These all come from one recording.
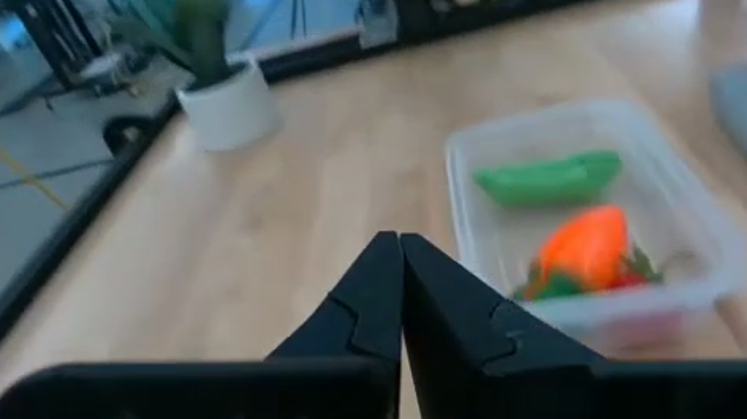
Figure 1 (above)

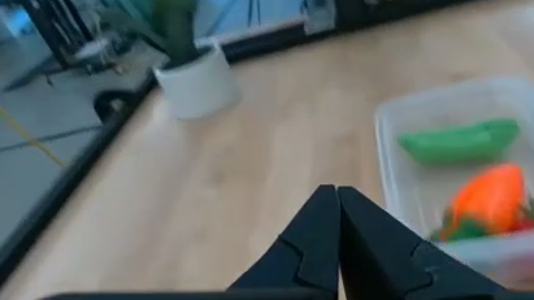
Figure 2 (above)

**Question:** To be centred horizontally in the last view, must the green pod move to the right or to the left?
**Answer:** left

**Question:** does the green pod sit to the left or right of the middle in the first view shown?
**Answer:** right

